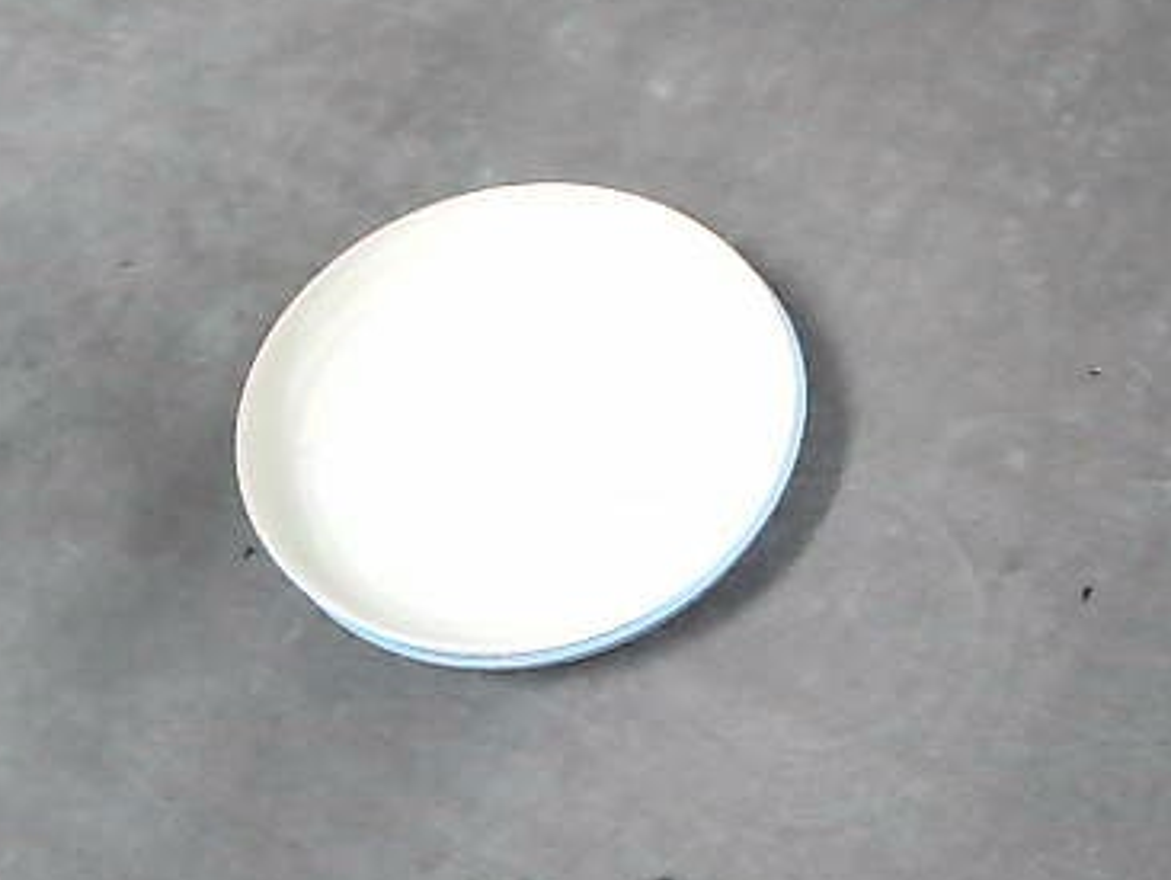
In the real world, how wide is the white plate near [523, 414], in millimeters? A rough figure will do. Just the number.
196
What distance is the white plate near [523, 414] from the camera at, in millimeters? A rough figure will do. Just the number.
532
